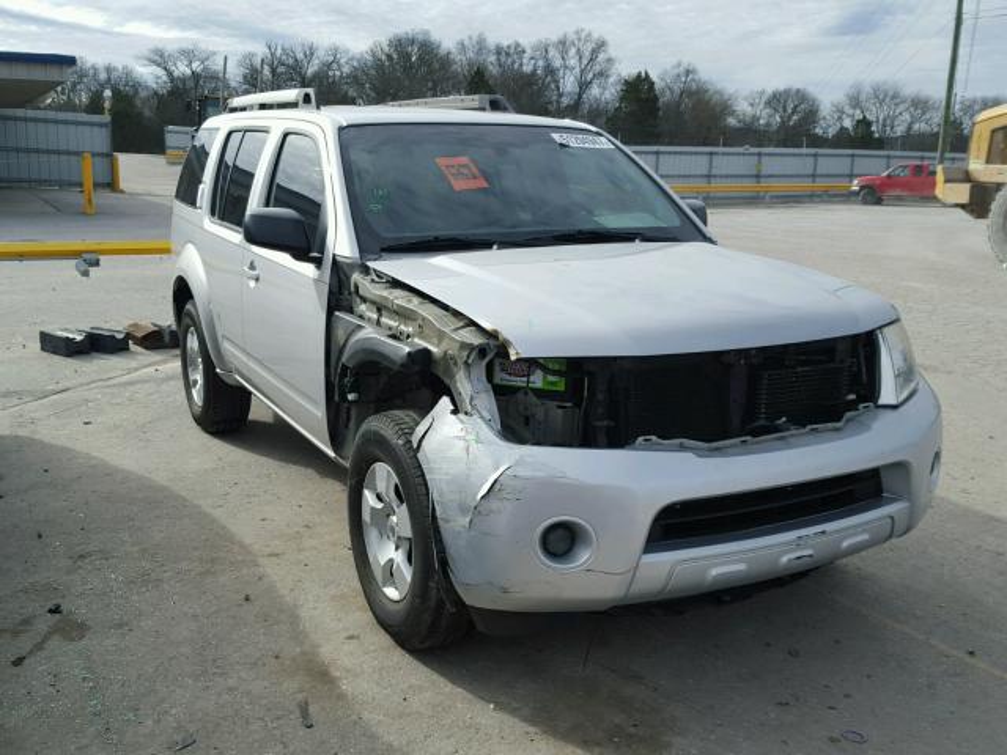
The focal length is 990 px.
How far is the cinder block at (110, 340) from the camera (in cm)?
849.2
